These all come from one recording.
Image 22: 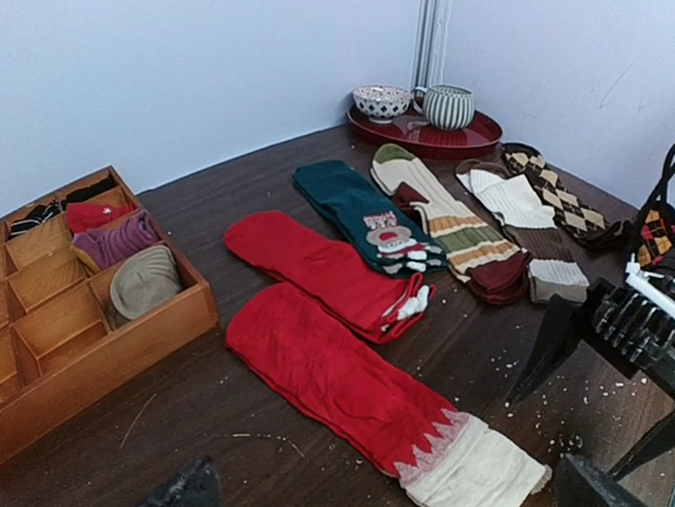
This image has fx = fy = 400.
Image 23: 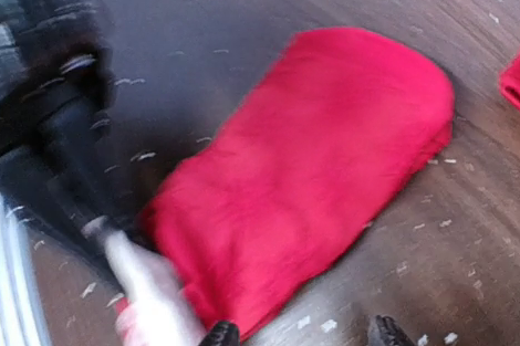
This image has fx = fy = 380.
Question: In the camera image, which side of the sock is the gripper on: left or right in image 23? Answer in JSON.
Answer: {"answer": "left"}

